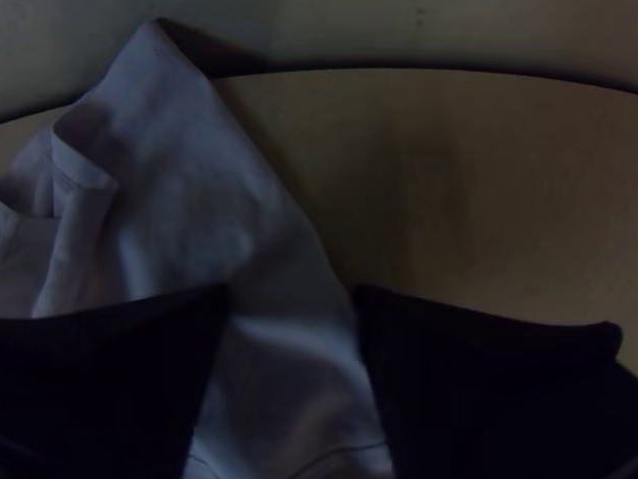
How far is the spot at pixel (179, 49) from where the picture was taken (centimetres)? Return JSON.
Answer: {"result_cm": 12.8}
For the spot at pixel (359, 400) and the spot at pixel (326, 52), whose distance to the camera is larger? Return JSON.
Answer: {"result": "spot at pixel (326, 52)"}
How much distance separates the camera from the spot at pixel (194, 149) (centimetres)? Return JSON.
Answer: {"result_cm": 12.2}
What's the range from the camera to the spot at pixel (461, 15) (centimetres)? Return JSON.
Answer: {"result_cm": 11.6}
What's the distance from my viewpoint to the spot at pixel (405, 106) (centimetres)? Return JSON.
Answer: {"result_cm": 12.7}
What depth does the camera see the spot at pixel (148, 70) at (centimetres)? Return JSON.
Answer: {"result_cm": 11.8}
